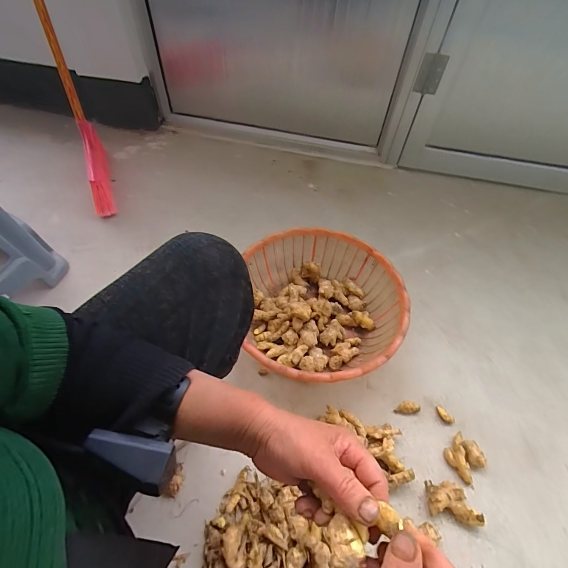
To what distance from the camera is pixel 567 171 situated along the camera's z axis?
101.3 cm

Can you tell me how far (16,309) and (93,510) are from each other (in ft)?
0.58

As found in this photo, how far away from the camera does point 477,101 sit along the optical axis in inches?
36.56

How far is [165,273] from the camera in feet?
1.15

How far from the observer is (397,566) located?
8.01 inches

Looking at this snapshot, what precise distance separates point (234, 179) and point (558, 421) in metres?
1.02

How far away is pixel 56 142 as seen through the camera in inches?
43.49

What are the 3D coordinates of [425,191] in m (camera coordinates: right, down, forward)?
(0.444, -0.289, 1.021)

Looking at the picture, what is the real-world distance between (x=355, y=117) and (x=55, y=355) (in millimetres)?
1231

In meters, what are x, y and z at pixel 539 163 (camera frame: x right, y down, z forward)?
(0.809, -0.382, 1.031)

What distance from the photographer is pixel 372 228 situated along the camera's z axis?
93.4 cm

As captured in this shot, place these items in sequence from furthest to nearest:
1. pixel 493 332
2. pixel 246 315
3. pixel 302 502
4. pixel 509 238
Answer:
1. pixel 509 238
2. pixel 493 332
3. pixel 246 315
4. pixel 302 502

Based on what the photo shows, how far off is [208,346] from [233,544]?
1.112 feet

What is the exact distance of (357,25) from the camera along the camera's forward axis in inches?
35.32

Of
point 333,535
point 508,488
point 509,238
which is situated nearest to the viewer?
point 333,535

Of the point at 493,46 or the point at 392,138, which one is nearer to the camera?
the point at 493,46

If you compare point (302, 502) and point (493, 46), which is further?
point (493, 46)

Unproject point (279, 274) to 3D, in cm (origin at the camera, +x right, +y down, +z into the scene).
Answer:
(-0.9, -2.3, 79.6)

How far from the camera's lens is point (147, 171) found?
1100 mm

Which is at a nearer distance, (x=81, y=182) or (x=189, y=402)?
(x=189, y=402)

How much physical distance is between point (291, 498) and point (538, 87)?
3.894ft

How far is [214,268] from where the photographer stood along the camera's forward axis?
0.36m

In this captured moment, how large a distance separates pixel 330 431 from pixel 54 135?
1.37 metres
